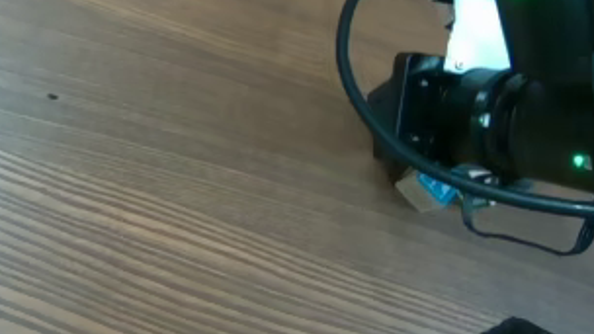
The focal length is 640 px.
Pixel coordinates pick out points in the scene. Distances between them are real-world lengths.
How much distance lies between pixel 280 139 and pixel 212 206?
0.237 feet

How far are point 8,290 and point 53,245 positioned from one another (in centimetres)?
3.9

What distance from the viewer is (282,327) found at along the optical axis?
17.36 inches

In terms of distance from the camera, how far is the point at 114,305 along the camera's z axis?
0.41 meters

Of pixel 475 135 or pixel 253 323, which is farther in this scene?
pixel 253 323

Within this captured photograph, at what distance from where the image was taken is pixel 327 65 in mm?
497

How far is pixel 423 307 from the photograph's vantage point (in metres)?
0.48

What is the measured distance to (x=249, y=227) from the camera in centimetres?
44.8

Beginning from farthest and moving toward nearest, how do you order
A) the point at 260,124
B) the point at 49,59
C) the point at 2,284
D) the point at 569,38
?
the point at 260,124 > the point at 49,59 > the point at 2,284 > the point at 569,38

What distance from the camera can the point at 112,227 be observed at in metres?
0.41

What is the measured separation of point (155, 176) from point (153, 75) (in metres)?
0.07

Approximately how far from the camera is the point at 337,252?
46.6cm

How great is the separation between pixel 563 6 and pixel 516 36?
0.075ft

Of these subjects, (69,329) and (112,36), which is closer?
(69,329)

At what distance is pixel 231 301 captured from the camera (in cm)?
43.3

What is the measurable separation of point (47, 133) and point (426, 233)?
0.28 m

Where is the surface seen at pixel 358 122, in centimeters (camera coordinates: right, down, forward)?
(4.5, -3.5, 49.5)

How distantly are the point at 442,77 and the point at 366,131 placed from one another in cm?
12.2

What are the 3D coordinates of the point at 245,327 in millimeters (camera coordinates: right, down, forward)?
(-36, 107, 432)

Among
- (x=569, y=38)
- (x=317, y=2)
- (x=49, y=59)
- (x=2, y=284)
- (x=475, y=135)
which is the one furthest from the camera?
(x=317, y=2)

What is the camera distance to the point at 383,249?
479 millimetres

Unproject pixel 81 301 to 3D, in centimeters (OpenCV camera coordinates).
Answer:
(-13.9, 8.8, 39.8)

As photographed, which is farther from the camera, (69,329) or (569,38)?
(69,329)
